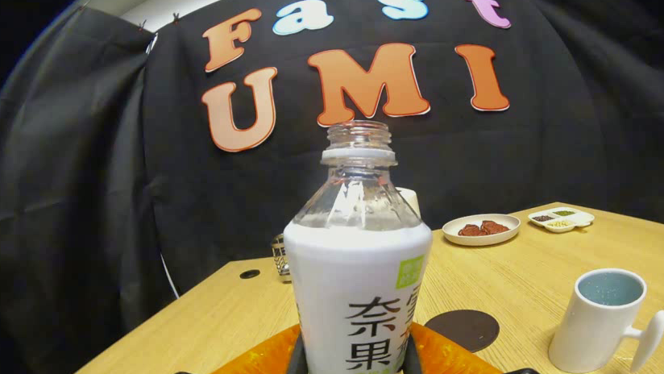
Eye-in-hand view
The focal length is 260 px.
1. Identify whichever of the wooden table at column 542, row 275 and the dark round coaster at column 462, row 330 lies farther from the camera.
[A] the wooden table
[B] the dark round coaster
A
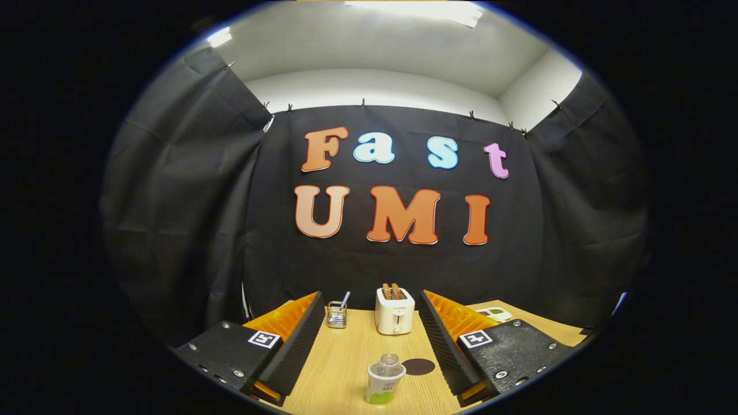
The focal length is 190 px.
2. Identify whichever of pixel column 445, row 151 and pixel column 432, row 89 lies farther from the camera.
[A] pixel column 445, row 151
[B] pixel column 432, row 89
B
